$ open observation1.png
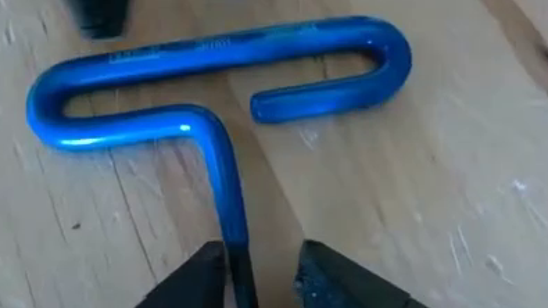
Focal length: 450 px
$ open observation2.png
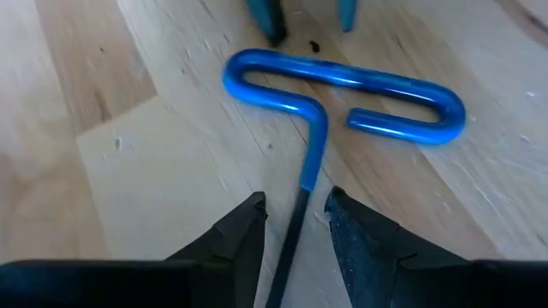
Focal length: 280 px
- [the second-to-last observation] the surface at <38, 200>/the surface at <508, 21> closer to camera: The surface at <38, 200>
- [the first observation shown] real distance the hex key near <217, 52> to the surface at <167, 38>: 1.9 cm
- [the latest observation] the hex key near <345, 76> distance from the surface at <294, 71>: 2.3 cm
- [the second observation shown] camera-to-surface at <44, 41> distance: 15.0 cm
